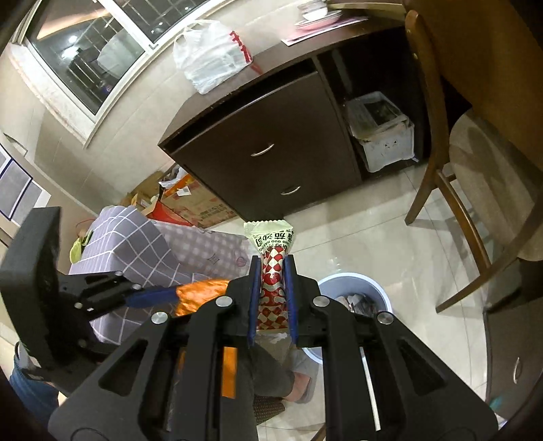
* **the orange wrapper at [200, 293] observed depth:** 6.1 inches
* **depth reading for the dark brown cabinet at [271, 146]:** 26.1 inches
* **camera depth of the white crate at [384, 135]:** 26.4 inches
* **dist the dark brown cabinet at [271, 146] to the wooden chair at [441, 163]:** 20.3 inches
* **greater camera distance (the checked cloth-covered box at [135, 244], the wooden chair at [441, 163]):** The wooden chair
* **the white plastic bag at [210, 54] distance from viewpoint:** 22.0 inches
* **closer: the blue waste bin at [355, 288] or the red-and-white snack wrapper at [274, 251]:** The red-and-white snack wrapper
* **the point at [416, 262] depth (from camera):** 24.0 inches
